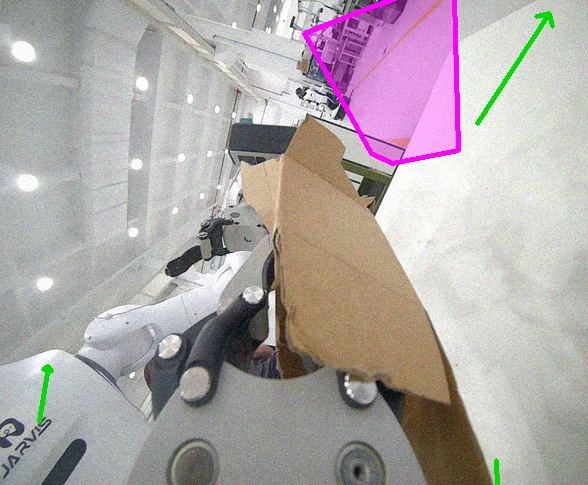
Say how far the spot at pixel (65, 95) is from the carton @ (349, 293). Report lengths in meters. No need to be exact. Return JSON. {"result_m": 5.2}
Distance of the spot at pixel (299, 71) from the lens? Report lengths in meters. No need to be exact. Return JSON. {"result_m": 4.6}
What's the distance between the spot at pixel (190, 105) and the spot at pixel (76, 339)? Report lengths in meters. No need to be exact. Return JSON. {"result_m": 5.6}
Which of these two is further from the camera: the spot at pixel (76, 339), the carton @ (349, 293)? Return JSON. {"result": "spot at pixel (76, 339)"}
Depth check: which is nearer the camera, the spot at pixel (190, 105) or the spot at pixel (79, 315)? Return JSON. {"result": "spot at pixel (79, 315)"}
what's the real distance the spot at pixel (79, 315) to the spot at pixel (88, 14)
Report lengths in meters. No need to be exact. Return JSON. {"result_m": 5.1}
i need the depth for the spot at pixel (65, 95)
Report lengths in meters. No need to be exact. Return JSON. {"result_m": 3.2}
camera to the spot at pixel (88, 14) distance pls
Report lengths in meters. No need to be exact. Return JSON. {"result_m": 2.8}
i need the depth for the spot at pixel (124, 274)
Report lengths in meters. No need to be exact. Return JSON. {"result_m": 4.8}
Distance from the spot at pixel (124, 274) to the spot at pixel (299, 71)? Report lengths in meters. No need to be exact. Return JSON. {"result_m": 5.9}
